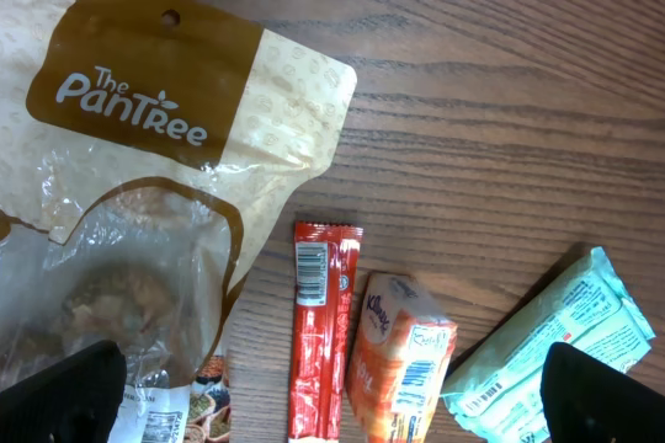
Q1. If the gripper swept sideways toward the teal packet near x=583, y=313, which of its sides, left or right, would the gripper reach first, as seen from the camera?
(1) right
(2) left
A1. 2

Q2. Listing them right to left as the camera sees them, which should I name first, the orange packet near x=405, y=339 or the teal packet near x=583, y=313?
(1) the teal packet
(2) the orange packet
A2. 1

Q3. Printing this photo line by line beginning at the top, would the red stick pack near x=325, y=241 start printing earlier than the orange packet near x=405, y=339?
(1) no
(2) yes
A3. 2

